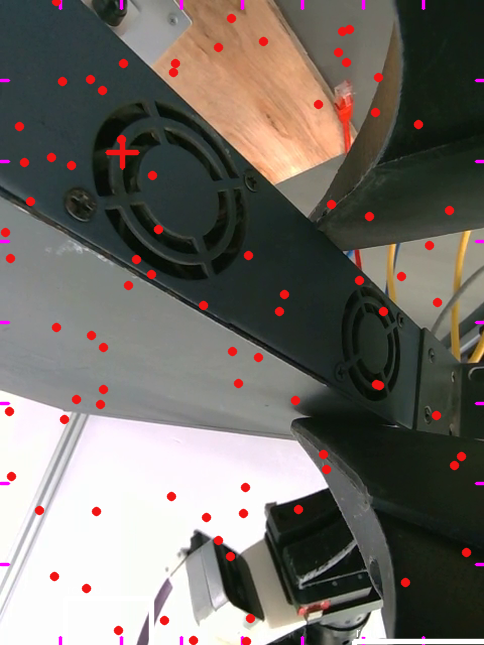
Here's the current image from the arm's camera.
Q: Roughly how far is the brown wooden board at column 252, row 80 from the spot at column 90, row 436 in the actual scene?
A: around 0.830m
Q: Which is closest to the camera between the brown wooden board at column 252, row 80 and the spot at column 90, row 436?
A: the brown wooden board at column 252, row 80
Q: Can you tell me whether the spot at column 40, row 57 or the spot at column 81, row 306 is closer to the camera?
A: the spot at column 40, row 57
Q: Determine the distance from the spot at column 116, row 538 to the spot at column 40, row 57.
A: around 0.944m
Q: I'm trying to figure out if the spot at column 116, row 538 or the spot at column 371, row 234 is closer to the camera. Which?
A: the spot at column 371, row 234
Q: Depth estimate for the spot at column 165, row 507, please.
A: around 0.856m
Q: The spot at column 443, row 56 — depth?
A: around 0.047m
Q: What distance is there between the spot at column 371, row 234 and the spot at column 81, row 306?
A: around 0.085m
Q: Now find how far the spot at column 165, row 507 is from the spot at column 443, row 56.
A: around 0.940m
